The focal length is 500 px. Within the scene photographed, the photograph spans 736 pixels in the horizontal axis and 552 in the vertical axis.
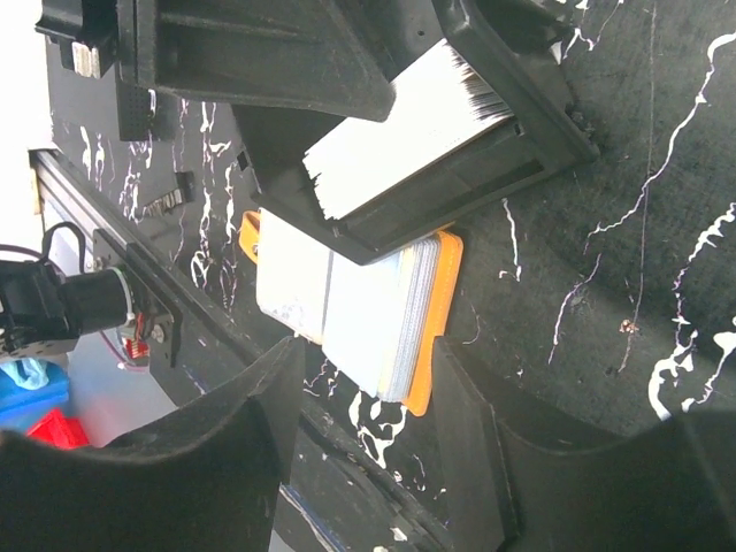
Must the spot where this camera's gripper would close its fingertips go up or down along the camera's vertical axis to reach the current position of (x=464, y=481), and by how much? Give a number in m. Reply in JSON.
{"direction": "down", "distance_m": 0.020}

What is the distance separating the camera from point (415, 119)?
17.7 centimetres

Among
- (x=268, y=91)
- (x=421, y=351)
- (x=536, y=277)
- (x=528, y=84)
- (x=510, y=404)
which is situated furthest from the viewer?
(x=421, y=351)

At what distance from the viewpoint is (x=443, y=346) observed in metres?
0.127

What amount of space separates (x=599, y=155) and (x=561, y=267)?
0.153 feet

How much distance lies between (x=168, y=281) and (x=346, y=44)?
1.238 ft

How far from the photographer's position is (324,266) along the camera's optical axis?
11.61 inches

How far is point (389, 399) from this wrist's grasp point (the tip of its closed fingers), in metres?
0.128

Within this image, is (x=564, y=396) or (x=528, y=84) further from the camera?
(x=564, y=396)

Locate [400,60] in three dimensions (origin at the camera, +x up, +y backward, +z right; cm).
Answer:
(7.8, -18.1, 1.2)

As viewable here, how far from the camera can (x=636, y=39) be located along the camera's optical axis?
0.564 ft

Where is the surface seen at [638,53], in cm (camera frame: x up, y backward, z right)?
(7.8, -17.2, 9.4)

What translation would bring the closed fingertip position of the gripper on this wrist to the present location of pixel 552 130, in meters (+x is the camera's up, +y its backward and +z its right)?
(0.068, -0.012, 0.060)

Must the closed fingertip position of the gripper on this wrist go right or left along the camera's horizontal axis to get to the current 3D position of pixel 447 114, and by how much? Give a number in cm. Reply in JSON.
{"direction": "right", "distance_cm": 2.7}

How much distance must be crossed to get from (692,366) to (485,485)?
14.2cm

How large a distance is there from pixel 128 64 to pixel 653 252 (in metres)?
0.186

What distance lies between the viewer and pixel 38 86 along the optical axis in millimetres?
654

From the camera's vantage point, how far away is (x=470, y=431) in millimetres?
89

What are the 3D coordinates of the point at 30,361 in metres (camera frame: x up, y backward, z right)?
(-0.137, -0.797, -0.541)

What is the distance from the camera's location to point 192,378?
48.0 cm

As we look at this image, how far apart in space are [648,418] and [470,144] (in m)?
0.128

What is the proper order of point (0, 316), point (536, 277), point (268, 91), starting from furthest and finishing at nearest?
point (0, 316)
point (536, 277)
point (268, 91)

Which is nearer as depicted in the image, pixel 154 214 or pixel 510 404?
pixel 510 404

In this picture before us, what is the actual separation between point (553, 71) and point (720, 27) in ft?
0.169

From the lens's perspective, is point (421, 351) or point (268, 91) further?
point (421, 351)

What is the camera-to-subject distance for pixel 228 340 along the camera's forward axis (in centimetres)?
42.0

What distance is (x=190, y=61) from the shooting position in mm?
158
